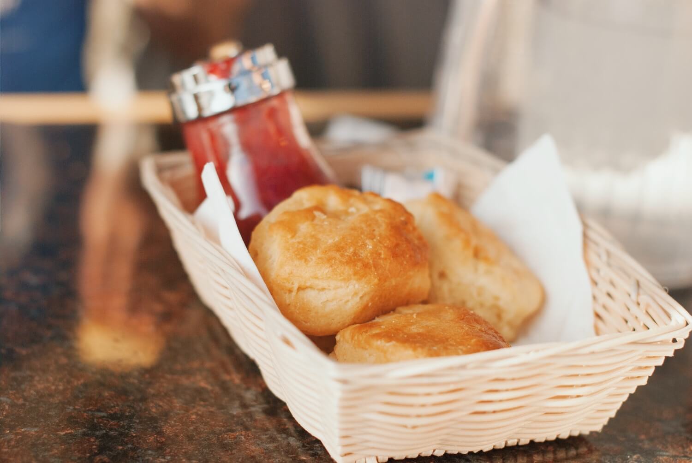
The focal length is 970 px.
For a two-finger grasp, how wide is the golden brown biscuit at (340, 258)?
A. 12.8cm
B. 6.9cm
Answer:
B
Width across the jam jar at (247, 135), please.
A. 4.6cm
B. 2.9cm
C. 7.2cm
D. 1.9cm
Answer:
C
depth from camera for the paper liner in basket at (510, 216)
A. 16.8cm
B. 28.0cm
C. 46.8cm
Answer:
C
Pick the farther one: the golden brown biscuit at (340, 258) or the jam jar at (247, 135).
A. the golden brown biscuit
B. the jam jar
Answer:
B
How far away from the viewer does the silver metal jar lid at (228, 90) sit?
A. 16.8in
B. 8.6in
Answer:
A
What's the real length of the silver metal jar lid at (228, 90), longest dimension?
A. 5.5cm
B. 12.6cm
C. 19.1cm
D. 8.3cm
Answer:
A
